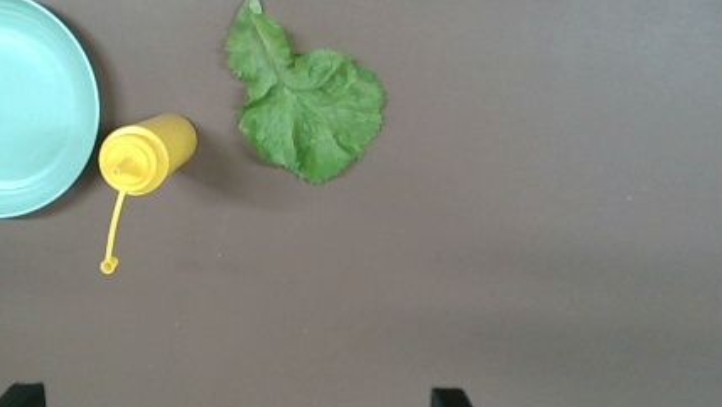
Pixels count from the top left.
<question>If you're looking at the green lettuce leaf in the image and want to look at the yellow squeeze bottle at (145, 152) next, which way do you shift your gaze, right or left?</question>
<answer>Left.</answer>
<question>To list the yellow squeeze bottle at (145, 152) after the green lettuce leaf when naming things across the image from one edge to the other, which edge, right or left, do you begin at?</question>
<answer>Right.</answer>
